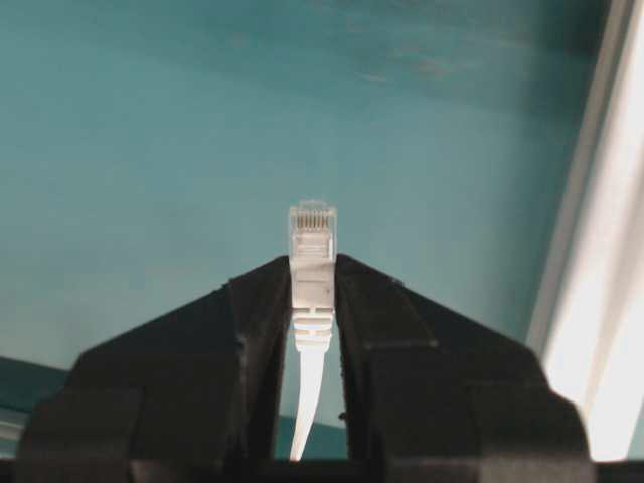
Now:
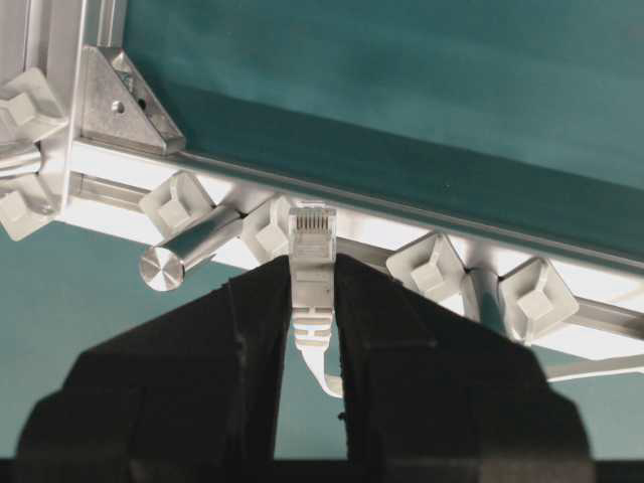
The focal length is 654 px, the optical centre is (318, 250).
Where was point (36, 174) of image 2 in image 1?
out of view
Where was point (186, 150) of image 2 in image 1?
out of view
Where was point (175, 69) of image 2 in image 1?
out of view
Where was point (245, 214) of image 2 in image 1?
out of view
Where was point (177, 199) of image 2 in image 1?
out of view
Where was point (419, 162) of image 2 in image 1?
[13, 381]
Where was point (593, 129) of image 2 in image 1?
hidden
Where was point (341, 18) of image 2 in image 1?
out of view
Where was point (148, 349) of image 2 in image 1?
on the gripper
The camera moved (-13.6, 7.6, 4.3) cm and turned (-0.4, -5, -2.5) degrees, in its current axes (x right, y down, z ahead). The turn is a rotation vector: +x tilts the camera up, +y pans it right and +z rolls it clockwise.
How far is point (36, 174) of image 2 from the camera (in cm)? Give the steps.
Match in image 1: out of view, so can't triangulate
Estimated depth ≈ 21.9 cm
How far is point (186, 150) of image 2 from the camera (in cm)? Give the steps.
Match in image 1: out of view, so can't triangulate
Estimated depth ≈ 23.8 cm
